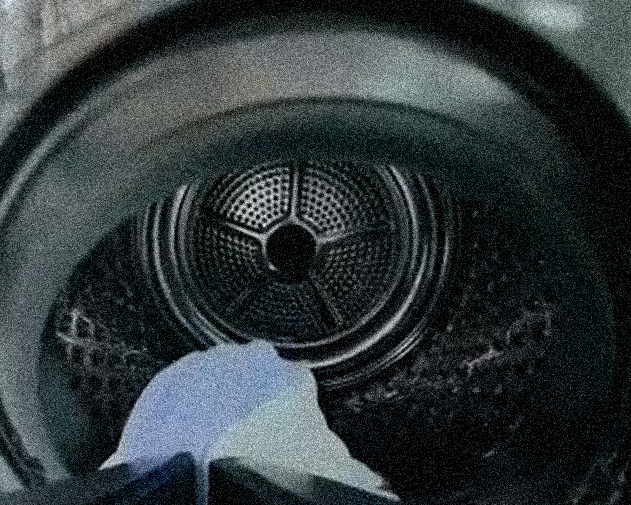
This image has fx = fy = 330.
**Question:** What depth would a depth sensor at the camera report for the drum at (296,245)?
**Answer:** ~61.5cm

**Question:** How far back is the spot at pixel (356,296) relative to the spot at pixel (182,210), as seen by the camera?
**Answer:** ~8.6cm

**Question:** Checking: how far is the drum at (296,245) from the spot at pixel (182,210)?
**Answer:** ~21.8cm

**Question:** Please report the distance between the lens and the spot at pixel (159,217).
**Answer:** ~54.3cm

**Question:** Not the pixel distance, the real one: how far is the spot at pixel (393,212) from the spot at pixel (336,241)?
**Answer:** ~11.2cm

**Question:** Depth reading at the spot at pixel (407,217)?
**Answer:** ~60.5cm

